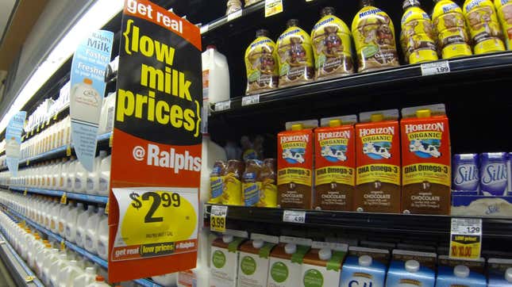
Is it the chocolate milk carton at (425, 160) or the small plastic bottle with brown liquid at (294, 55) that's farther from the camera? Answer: small plastic bottle with brown liquid
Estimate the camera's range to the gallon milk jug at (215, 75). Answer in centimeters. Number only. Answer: 127.8
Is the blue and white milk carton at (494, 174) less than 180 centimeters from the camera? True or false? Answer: true
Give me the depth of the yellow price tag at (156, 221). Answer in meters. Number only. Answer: 0.911
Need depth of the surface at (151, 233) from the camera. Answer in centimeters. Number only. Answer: 90.0
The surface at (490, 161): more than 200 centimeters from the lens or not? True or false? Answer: false
